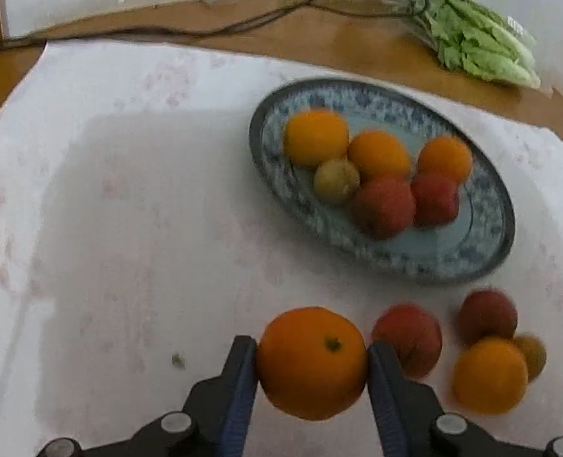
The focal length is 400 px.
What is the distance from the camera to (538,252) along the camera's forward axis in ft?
0.774

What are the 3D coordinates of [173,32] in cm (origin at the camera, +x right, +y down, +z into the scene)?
(-10.0, -17.7, 31.5)

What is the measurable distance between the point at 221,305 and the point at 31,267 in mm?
90

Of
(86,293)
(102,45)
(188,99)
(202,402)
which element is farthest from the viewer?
(102,45)

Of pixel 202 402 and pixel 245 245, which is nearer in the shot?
pixel 202 402

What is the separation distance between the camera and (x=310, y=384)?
0.101 m

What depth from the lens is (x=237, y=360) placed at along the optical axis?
10.4cm

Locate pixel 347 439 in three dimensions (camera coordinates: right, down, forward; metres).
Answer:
(0.025, 0.083, 0.138)

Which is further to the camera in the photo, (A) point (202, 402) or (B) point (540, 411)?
(B) point (540, 411)

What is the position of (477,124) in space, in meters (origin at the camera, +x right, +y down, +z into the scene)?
(0.182, -0.100, 0.328)

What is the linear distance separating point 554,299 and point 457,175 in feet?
0.352

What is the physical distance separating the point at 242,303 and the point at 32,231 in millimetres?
108

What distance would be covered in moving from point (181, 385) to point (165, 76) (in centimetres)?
21.8

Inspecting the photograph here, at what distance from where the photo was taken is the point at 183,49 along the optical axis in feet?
0.976

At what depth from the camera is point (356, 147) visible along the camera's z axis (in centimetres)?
21.0

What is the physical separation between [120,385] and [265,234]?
0.322 ft

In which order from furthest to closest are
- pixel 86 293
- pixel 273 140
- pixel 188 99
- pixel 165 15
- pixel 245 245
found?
1. pixel 165 15
2. pixel 188 99
3. pixel 273 140
4. pixel 245 245
5. pixel 86 293

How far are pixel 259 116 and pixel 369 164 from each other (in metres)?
0.069

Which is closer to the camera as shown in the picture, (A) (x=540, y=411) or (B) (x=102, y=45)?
(A) (x=540, y=411)

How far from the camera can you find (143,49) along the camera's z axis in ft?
0.937

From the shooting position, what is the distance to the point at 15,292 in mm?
142

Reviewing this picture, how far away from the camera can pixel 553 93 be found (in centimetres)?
51.2

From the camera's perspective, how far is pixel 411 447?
70 millimetres
